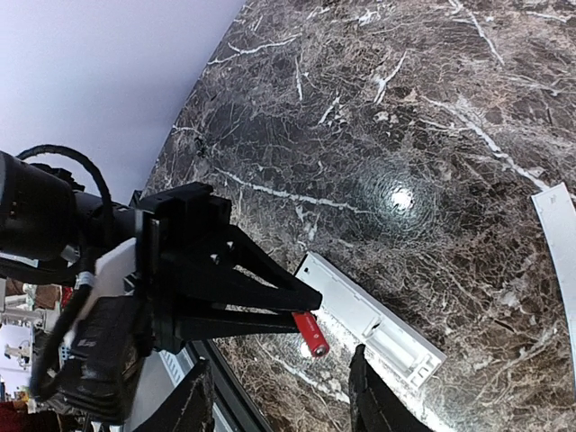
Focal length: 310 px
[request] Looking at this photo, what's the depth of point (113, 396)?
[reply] 3.2 inches
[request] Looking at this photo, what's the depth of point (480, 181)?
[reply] 8.1 inches
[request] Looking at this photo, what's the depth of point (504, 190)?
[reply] 7.5 inches
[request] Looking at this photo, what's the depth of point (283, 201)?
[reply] 13.7 inches
